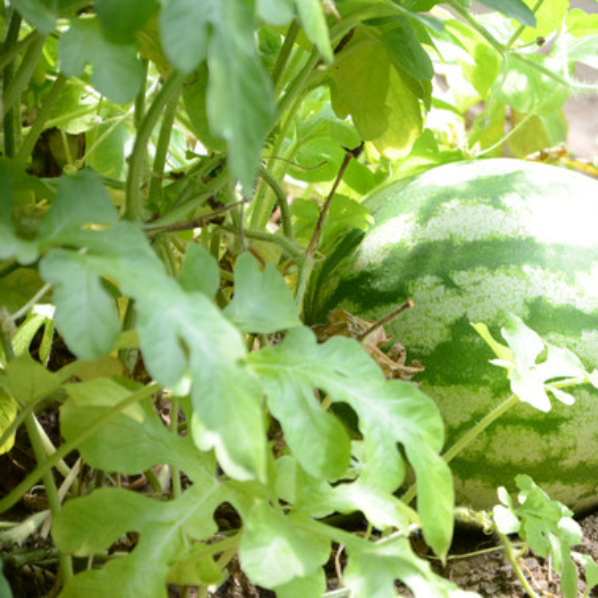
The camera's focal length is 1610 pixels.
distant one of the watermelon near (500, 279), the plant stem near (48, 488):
The watermelon
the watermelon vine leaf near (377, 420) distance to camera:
85.5 cm
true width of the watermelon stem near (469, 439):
0.7 cm
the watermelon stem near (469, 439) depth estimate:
108.8 cm
